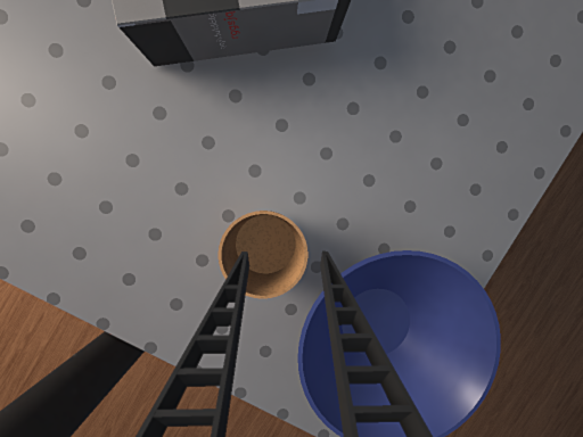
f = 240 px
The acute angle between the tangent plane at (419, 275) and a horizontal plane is 47°.
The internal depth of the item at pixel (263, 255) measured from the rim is 4.6 centimetres.
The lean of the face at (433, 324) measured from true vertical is 46°.
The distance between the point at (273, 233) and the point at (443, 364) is 19.8 centimetres.
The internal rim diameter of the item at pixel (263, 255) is 6.3 centimetres.
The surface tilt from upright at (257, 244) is 90°.
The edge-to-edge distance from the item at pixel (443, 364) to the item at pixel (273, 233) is 1.9 centimetres.
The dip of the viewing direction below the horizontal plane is 84°.
